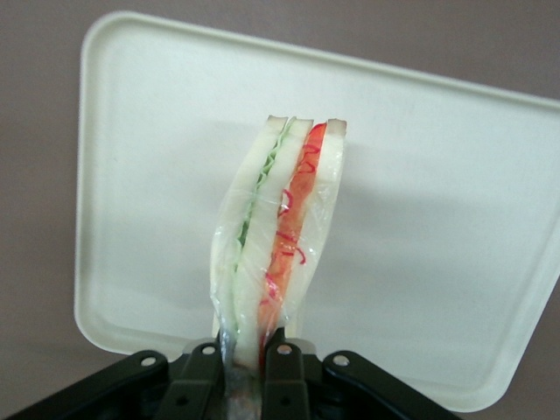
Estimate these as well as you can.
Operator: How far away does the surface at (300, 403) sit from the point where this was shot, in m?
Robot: 0.085 m
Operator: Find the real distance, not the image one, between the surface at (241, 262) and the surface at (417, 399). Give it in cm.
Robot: 7.7 cm
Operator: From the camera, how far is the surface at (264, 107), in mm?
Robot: 246 mm
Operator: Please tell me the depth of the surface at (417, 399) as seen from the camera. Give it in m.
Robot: 0.092 m
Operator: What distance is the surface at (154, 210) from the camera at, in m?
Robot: 0.269 m
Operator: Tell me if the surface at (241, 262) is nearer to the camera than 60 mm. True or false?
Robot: False
